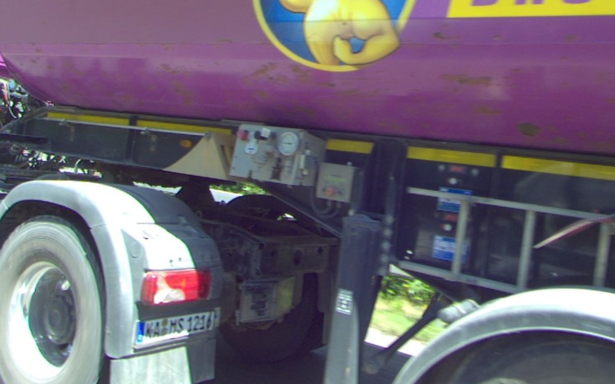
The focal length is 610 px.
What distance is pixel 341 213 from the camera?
4.39 metres

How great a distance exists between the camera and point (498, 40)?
2096mm

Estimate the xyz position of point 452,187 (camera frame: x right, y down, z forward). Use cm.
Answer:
(61, -2, 250)

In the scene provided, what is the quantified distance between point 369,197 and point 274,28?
32.4 inches

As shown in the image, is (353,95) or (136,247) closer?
(353,95)

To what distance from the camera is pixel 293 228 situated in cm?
435

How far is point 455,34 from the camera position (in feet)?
7.13

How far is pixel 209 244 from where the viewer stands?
2.62 meters

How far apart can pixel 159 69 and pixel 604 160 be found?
2211 millimetres

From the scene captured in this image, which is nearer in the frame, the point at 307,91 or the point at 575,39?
the point at 575,39

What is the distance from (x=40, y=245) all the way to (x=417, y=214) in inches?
85.0

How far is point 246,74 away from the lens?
2.91 m

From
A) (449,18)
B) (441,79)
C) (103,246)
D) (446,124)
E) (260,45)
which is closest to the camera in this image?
(449,18)

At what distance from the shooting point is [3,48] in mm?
4877

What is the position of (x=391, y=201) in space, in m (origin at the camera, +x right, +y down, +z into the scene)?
(0.38, 0.04, 2.71)

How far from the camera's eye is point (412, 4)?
2.24 metres

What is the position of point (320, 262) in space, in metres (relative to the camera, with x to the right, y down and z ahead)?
(0.08, 0.37, 3.30)

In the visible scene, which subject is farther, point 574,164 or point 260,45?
point 260,45

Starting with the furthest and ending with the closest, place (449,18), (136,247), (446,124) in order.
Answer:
(136,247), (446,124), (449,18)

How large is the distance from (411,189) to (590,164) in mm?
712

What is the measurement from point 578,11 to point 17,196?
3.48m

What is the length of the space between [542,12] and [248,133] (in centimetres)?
171

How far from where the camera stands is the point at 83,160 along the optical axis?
4.69 meters
